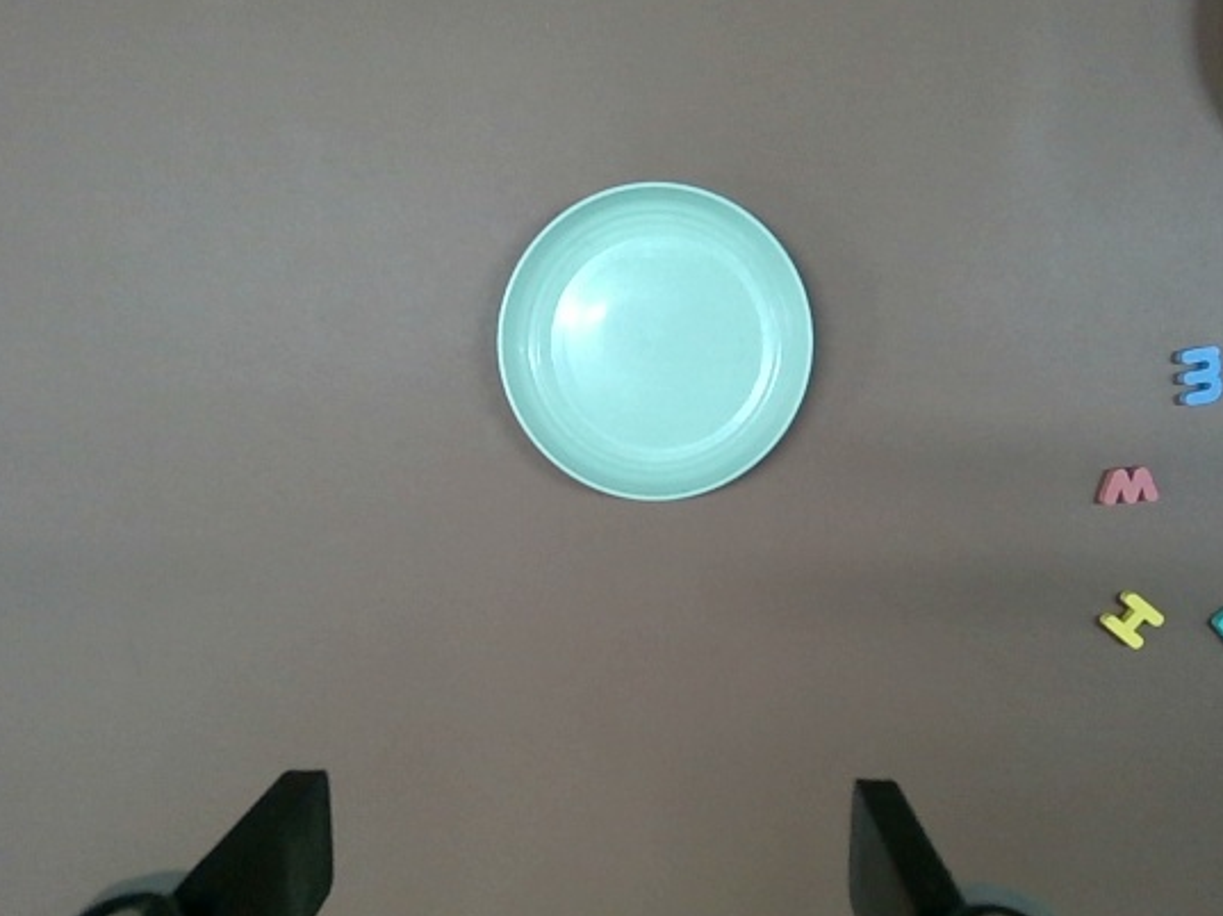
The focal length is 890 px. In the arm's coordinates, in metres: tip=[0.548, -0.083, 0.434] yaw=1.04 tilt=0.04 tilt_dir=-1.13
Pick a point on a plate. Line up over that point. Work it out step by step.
Plate: at (654, 342)
Going straight down, the gripper lands at: (650, 505)
Error right in the picture ≈ 0.005 m
Error up in the picture ≈ 0.105 m
Picture right, in the arm's axes = (cos(yaw), sin(yaw)) = (cos(1.04), sin(1.04)) = (0.506, 0.862)
Picture up, in the arm's axes = (-sin(yaw), cos(yaw)) = (-0.862, 0.506)
Move = error right * picture right + error up * picture up = 0.005 * (0.506, 0.862) + 0.105 * (-0.862, 0.506) = (-0.088, 0.057) m
New position = tip + move = (0.548, -0.083) + (-0.088, 0.057) = (0.460, -0.026) m
Distance to move = sqrt((-0.088)^2 + 0.057^2) = 0.105 m
Lined up before the move (within 0.02 m)? 0.105 >= 0.02, so no
